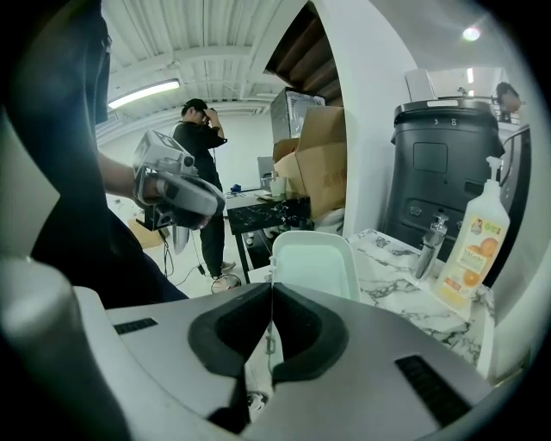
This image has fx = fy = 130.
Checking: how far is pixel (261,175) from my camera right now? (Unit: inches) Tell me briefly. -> In this image, the depth of pixel (261,175) is roughly 114.3 inches.
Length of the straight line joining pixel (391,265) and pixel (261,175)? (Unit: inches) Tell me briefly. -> The 3D distance between pixel (391,265) and pixel (261,175) comes to 115.1 inches.
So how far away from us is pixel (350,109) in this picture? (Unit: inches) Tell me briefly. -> Pixel (350,109) appears at a camera distance of 21.5 inches.
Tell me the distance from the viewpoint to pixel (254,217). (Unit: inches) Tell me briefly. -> Looking through the camera, pixel (254,217) is about 27.7 inches away.
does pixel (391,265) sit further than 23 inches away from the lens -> No.
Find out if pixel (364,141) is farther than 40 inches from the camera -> No.
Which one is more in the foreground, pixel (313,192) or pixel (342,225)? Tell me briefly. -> Of pixel (313,192) and pixel (342,225), the shallower in depth is pixel (313,192).
